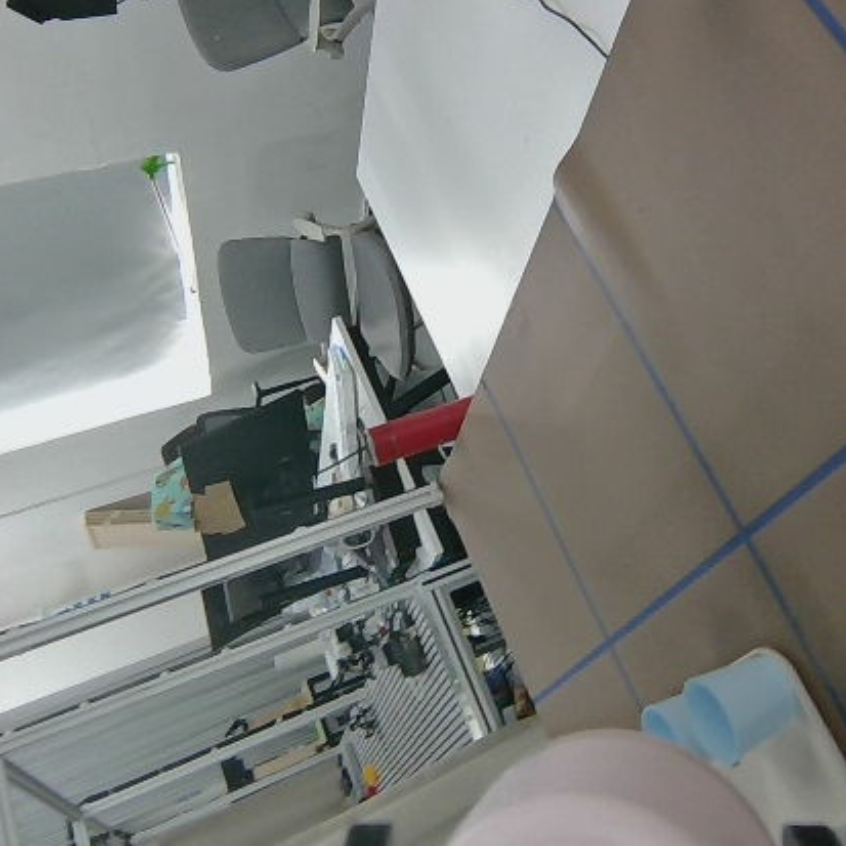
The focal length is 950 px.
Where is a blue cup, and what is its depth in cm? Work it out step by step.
Position in the image: (742, 703)
Edge pixels: (690, 731), (793, 689)
Size in the image = √((793 - 690)² + (731 - 689)²) = 111 px
Real size ≈ 10.1 cm
Depth = focal length · real size / size in the image = 950 · 10.1 / 111 = 86.4 cm
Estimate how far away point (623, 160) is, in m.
0.873
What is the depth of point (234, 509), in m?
2.394
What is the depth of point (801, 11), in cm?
63.1
